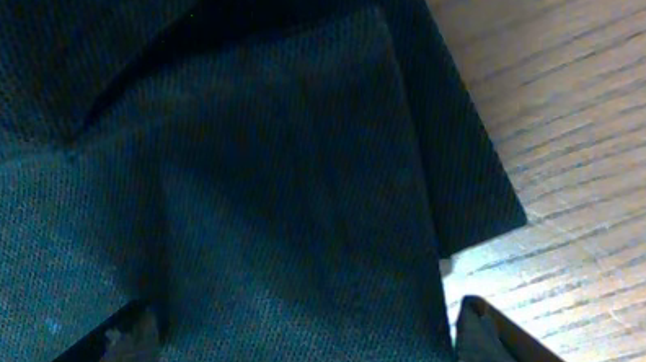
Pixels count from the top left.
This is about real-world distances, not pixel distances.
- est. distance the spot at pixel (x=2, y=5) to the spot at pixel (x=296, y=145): 49 mm
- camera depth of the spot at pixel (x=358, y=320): 100 mm
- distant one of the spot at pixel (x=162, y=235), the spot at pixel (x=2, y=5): the spot at pixel (x=162, y=235)
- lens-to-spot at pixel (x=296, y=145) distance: 89 mm
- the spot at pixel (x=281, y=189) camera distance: 92 mm
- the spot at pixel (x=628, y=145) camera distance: 96 mm
